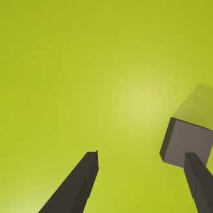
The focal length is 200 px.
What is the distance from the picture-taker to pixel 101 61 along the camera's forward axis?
241 millimetres

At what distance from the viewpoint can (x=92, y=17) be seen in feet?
0.787

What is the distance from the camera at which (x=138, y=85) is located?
23.6 centimetres

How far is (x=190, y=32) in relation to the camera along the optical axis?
22.3 cm

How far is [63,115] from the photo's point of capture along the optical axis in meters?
0.252

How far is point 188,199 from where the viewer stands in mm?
235

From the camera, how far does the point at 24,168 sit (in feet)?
0.858

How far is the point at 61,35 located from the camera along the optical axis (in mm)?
246
